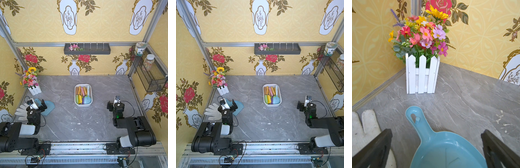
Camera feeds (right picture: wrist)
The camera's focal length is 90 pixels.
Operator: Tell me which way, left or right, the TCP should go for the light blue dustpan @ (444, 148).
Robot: Right
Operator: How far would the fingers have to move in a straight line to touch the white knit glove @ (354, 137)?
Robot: 7.1 inches
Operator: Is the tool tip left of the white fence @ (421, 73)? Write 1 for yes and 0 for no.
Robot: 0
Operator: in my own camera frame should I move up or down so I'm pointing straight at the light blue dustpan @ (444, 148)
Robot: Down
